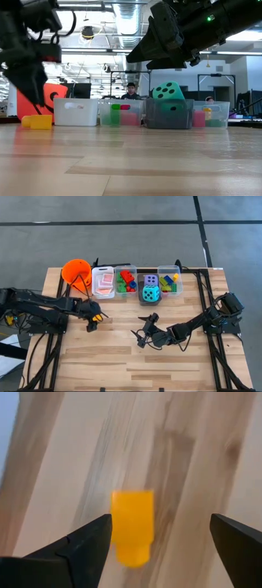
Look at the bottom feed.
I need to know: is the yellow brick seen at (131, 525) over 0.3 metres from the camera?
nope
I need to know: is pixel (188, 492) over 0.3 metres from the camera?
nope
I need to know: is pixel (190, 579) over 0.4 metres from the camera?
nope
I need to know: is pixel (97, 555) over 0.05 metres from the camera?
yep
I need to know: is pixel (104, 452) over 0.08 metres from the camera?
yep
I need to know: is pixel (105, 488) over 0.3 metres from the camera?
nope
